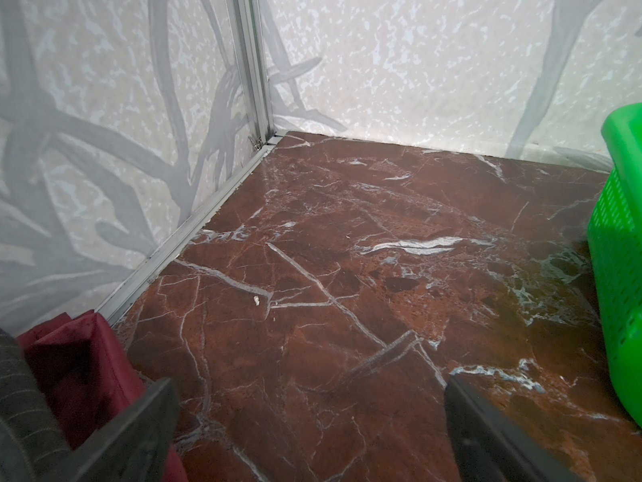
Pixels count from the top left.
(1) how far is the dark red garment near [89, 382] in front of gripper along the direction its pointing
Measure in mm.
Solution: 47 millimeters
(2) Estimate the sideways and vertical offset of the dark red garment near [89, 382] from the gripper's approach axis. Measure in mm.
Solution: left: 129 millimeters and down: 54 millimeters
